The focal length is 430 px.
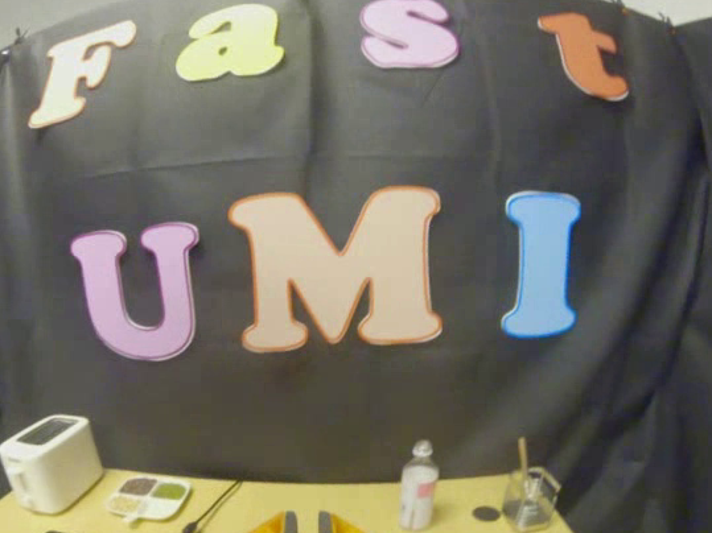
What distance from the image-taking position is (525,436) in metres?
0.779

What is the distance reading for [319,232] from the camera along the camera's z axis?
75.6 centimetres

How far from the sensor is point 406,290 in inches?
30.00

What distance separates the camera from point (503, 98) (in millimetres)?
762

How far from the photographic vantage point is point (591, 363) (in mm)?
762

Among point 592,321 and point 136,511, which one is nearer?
point 136,511

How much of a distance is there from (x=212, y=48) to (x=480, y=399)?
0.995 metres

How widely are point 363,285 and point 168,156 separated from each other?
1.551ft

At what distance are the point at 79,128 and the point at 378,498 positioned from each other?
1092mm

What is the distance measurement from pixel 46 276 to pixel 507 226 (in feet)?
3.111

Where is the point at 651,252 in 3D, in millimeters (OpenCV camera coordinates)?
(628, -67, 742)

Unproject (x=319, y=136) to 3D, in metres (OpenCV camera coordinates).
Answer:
(-0.062, -0.279, 0.761)

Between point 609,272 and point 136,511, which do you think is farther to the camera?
point 609,272

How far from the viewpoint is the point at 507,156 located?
0.764 meters

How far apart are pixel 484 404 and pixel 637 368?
381 millimetres

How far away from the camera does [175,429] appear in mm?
755

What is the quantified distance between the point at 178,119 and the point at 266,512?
89.0 centimetres

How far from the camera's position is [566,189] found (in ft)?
2.508

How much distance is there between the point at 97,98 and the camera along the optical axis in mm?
746

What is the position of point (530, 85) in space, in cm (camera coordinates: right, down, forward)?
(36.8, -44.5, 76.0)
